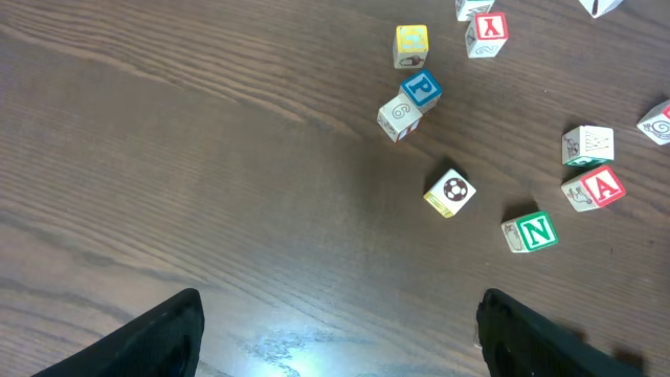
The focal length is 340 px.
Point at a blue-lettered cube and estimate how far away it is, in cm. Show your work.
Location: (422, 88)
Edges: (409, 78), (435, 104)
Span in the image = √((435 - 409)² + (104 - 78)²) = 37 px
Real span ≈ 3.5 cm
Distance from the camera = focal length · real span / span in the image = 340 · 3.5 / 37 = 32.2 cm
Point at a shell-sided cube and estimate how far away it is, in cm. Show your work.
Location: (452, 192)
Edges: (435, 208), (464, 179)
Span in the image = √((464 - 435)² + (208 - 179)²) = 41 px
Real span ≈ 3.6 cm
Distance from the camera = focal length · real span / span in the image = 340 · 3.6 / 41 = 29.9 cm
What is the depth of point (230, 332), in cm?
31.5
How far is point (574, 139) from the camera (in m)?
0.318
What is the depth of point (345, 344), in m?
0.309
